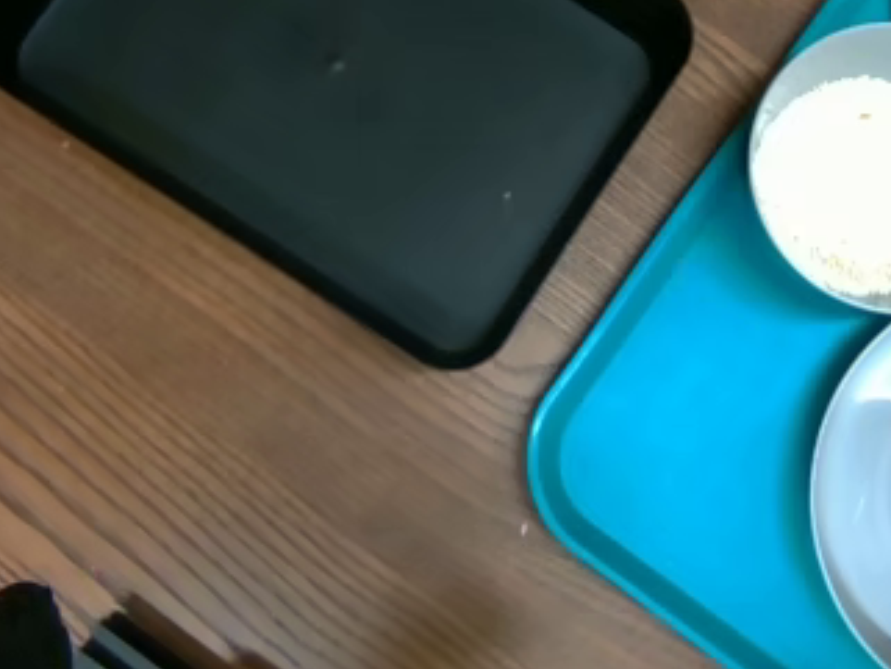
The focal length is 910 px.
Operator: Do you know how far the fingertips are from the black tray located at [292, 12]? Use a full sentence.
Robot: The Euclidean distance from the gripper fingertips to the black tray located at [292, 12] is 37.0 cm.
